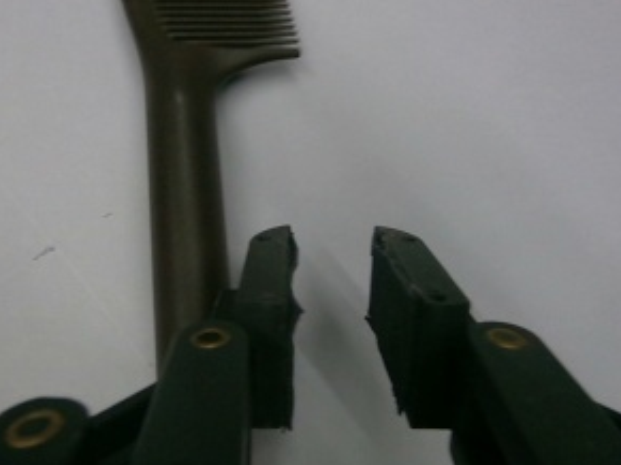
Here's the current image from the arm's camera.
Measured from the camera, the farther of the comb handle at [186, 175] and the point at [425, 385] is the comb handle at [186, 175].
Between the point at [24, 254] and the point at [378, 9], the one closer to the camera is the point at [24, 254].
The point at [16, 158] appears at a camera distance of 5.1 in.
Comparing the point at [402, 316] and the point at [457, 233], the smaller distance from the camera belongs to the point at [402, 316].
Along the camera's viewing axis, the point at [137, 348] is 4.7 in out.
